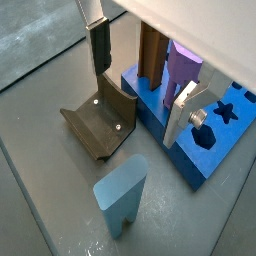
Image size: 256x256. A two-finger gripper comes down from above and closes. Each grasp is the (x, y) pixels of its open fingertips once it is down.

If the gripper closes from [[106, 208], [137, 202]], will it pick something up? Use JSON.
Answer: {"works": false, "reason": "too_narrow"}

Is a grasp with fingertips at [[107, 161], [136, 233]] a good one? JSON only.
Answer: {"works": true}

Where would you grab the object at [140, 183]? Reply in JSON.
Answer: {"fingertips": [[104, 171], [139, 219]]}

